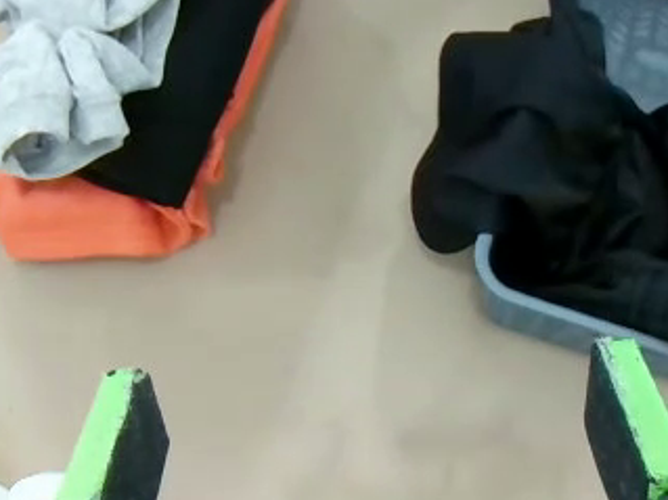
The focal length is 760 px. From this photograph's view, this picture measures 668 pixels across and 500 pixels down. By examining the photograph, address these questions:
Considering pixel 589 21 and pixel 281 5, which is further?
pixel 281 5

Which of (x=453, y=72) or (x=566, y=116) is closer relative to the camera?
(x=566, y=116)

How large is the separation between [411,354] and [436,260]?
0.064 meters

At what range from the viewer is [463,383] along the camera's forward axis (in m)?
0.474

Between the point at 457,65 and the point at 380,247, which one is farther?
the point at 380,247

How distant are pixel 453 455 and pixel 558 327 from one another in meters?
0.116

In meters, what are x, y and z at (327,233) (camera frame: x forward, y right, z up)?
(0.509, -0.004, 0.011)

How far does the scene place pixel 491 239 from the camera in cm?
36.9

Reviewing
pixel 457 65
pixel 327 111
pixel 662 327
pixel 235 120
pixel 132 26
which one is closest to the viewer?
pixel 662 327

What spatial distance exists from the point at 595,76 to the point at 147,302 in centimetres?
32.3

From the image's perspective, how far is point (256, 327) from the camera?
1.634 feet

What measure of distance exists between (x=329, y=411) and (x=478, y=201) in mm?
183

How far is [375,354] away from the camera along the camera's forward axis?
485 mm

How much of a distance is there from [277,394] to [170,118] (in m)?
0.186

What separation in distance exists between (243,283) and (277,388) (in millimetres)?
73

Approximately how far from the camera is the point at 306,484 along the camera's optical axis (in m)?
0.469

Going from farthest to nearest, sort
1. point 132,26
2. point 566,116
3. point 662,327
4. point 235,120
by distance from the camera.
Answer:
point 235,120 > point 132,26 > point 566,116 > point 662,327

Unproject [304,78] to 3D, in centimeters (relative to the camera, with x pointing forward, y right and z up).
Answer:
(54.0, -2.2, 12.3)

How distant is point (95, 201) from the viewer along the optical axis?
0.482 metres

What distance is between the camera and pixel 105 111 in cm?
40.9

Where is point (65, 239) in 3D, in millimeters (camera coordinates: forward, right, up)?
(489, -180, 5)

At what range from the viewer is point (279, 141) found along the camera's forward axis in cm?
52.9

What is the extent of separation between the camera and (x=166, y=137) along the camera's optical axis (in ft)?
1.469
